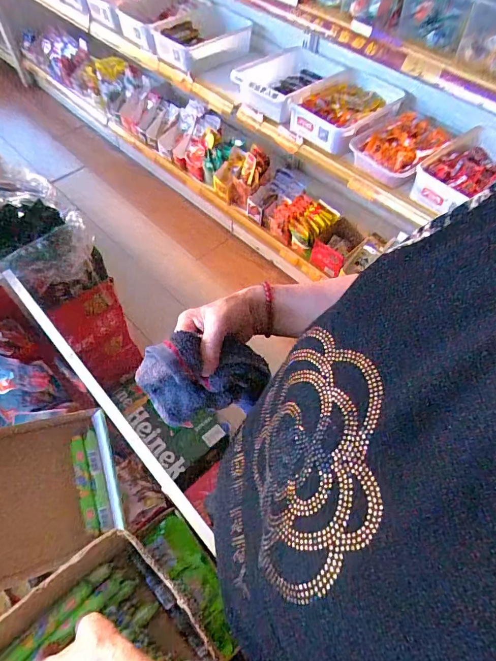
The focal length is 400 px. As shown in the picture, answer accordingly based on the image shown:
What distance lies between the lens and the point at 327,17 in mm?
1356

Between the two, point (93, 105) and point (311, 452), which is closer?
point (311, 452)

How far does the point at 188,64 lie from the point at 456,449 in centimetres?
190.2

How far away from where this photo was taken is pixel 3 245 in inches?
28.33

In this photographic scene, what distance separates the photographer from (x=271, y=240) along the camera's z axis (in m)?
1.759

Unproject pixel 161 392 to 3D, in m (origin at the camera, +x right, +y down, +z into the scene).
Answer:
(-0.087, 0.063, 0.404)

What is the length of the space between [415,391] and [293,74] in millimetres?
1681

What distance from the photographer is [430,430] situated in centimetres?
28.1

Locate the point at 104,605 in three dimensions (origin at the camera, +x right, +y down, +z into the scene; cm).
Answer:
(-17.1, 32.9, 47.6)

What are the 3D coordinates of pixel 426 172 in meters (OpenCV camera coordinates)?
(0.533, -0.474, 1.193)

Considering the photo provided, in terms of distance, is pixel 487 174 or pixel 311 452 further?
pixel 487 174

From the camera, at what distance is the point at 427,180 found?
1180 millimetres

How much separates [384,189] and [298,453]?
1260 millimetres

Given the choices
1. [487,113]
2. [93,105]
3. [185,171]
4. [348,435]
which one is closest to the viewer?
[348,435]

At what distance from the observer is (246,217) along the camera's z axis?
69.37 inches

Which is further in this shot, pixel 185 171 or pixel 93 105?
pixel 93 105

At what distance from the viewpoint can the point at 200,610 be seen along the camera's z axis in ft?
1.686

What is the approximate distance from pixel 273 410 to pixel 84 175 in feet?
7.397

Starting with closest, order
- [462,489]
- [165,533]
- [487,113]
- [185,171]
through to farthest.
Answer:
[462,489]
[165,533]
[487,113]
[185,171]

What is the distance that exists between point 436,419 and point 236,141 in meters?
1.818

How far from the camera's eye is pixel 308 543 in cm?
19.7

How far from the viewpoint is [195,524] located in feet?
1.645

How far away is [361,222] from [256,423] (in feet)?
4.746
